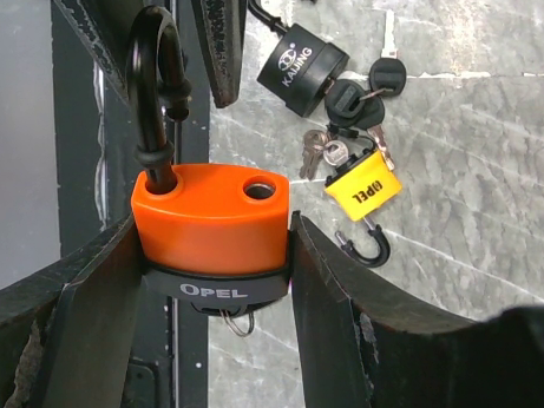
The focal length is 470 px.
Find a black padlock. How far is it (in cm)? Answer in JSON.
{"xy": [306, 63], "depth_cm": 34.1}
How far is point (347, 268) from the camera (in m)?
0.097
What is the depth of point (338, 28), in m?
0.358
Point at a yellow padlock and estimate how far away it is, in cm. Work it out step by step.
Location: (360, 189)
Edge pixels: (337, 202), (387, 169)
Span in the image = √((387 − 337)² + (202 − 169)²) = 60 px
Physical span ≈ 4.3 cm
Depth = focal length × physical span / span in the image = 470 × 4.3 / 60 = 33.7 cm
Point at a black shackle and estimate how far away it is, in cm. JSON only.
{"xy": [153, 37], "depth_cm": 10.3}
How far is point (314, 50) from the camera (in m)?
0.340
